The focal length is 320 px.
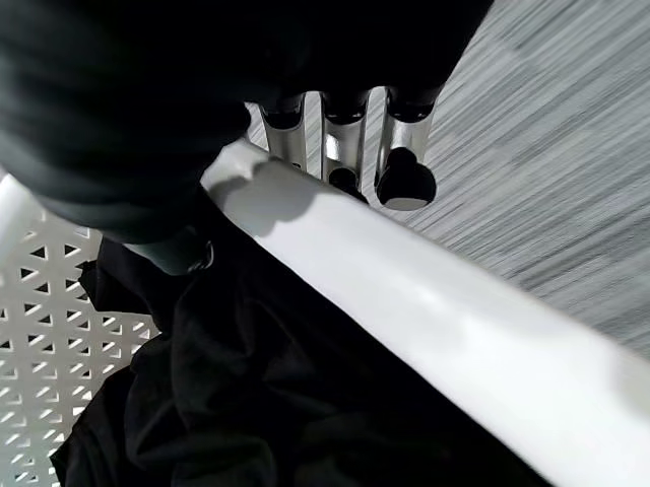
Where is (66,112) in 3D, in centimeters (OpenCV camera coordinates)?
(-3.6, -2.1, 4.7)

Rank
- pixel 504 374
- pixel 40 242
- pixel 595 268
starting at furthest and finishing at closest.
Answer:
pixel 595 268 → pixel 40 242 → pixel 504 374

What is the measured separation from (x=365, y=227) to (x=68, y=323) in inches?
6.04

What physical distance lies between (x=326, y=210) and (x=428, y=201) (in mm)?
50

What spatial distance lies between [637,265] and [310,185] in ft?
2.317

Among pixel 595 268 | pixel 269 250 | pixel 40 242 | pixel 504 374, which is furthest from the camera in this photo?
pixel 595 268

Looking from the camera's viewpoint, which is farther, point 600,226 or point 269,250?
point 600,226

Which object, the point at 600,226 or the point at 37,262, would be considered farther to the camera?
the point at 600,226

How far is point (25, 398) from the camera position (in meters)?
0.178

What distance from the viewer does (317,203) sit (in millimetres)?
87

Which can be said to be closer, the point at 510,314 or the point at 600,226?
the point at 510,314

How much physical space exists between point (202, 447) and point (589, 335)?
10.5 cm

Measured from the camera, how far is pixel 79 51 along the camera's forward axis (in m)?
0.042

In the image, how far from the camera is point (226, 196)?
97 mm

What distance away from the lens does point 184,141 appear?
0.057m

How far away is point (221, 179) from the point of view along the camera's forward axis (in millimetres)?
101

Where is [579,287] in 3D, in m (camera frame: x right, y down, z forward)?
(0.490, 0.055, 0.579)

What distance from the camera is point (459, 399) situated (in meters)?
0.064

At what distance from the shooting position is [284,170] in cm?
9.6

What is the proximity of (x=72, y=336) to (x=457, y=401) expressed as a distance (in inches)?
6.90

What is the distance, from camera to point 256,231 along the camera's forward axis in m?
0.091

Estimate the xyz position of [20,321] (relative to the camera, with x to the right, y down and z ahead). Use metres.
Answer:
(-0.141, 0.031, 0.155)

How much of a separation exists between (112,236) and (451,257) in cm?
7.8
